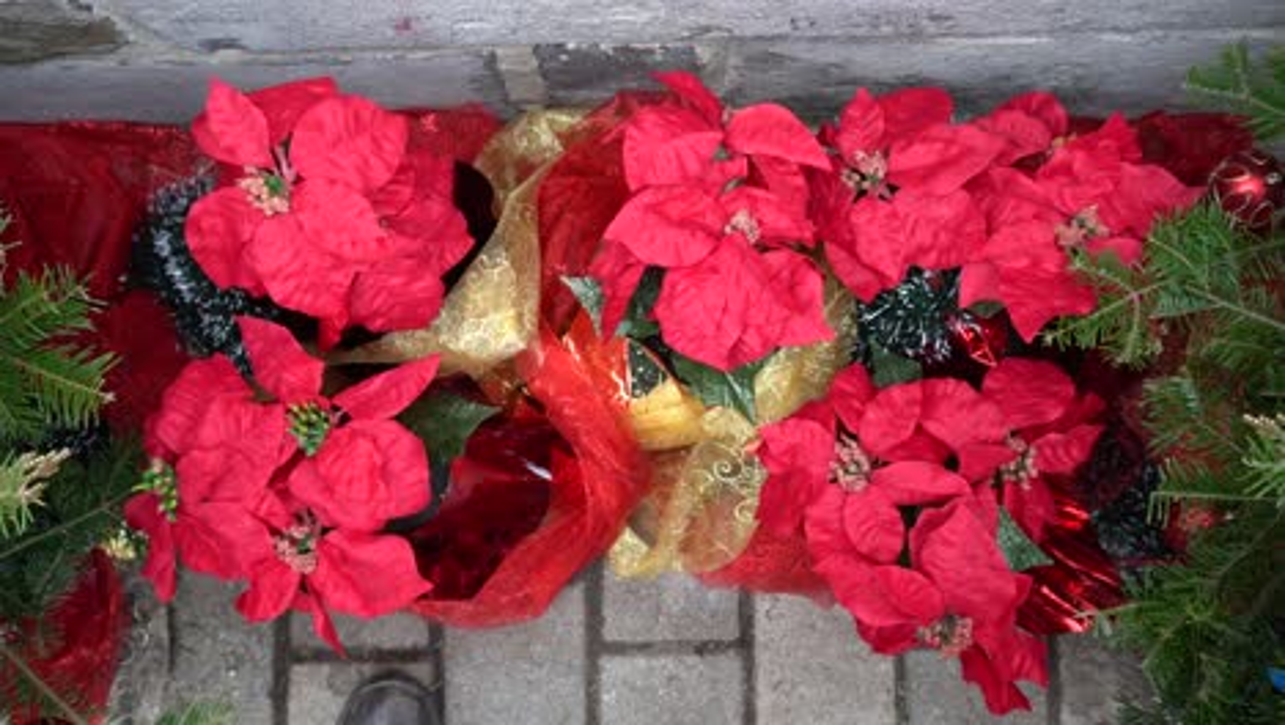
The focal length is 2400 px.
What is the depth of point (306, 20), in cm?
213.3
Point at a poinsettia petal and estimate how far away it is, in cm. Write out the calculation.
Location: (366, 476)
Edge pixels: (292, 490), (426, 462)
Span in pixels = sqrt((426 - 292)**2 + (490 - 462)**2) = 137 px
Physical span ~ 10.8 cm
Depth = focal length * physical span / span in pixels = 2400 * 10.8 / 137 = 189.2 cm
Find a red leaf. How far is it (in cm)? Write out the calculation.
Location: (668, 226)
Edge pixels: (608, 229), (723, 223)
Span in pixels = sqrt((723 - 608)**2 + (229 - 223)**2) = 115 px
Physical span ~ 9.0 cm
Depth = focal length * physical span / span in pixels = 2400 * 9.0 / 115 = 187.8 cm
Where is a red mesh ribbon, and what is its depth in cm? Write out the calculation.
Location: (572, 495)
Edge pixels: (465, 624), (597, 385)
Span in pixels = sqrt((597 - 465)**2 + (624 - 385)**2) = 273 px
Physical span ~ 24.7 cm
Depth = focal length * physical span / span in pixels = 2400 * 24.7 / 273 = 217.1 cm
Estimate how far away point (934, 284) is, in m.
2.036
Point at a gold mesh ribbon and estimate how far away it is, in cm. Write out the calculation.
Location: (718, 457)
Edge pixels: (624, 575), (847, 295)
Span in pixels = sqrt((847 - 624)**2 + (575 - 295)**2) = 358 px
Physical span ~ 32.4 cm
Depth = focal length * physical span / span in pixels = 2400 * 32.4 / 358 = 217.2 cm
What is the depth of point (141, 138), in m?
2.224
